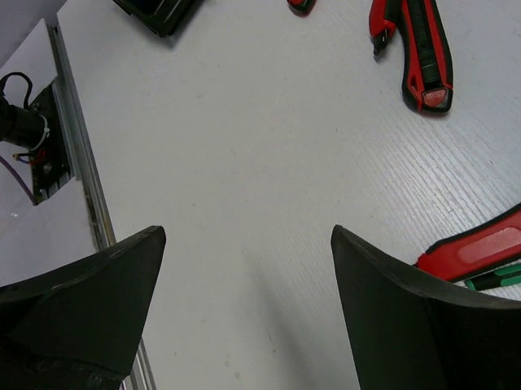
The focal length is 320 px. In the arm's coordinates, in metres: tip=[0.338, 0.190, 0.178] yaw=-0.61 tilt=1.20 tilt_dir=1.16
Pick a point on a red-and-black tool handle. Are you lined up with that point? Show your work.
Red-and-black tool handle: at (491, 245)
Going straight down, the gripper lands at: (333, 260)
Error right in the picture ≈ 0.119 m
Error up in the picture ≈ 0.005 m
Picture right, in the arm's axes = (cos(yaw), sin(yaw)) = (cos(-0.61), sin(-0.61)) = (0.820, -0.573)
Picture up, in the arm's axes = (-sin(yaw), cos(yaw)) = (0.573, 0.820)
Move = error right * picture right + error up * picture up = 0.119 * (0.820, -0.573) + 0.005 * (0.573, 0.820) = (0.100, -0.064) m
New position = tip + move = (0.338, 0.190) + (0.100, -0.064) = (0.438, 0.126) m
Length of the move = sqrt(0.100^2 + (-0.064)^2) = 0.119 m
Lined up (within 0.02 m)? 0.119 >= 0.02, so no
